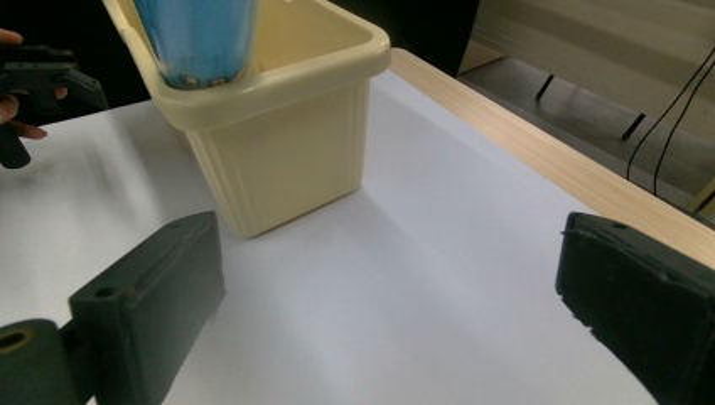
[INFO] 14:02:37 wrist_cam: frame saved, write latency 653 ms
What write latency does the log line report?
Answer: 653 ms
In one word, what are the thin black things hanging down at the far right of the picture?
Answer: Cables
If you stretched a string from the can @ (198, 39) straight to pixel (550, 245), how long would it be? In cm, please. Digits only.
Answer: 32
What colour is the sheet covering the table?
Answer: White
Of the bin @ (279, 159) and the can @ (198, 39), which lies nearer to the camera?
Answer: can
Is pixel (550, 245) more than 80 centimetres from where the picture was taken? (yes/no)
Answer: No.
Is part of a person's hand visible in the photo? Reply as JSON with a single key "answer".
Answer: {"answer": "yes"}
